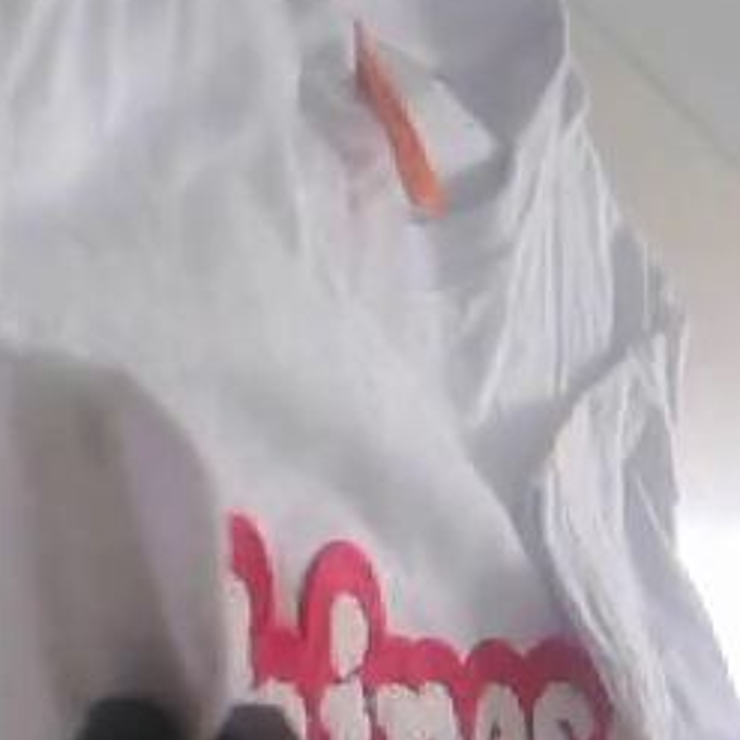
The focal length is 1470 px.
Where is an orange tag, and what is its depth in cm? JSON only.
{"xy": [370, 73], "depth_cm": 33.5}
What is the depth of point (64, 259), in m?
0.24
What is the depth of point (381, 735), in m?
0.32
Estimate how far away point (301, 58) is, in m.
0.31
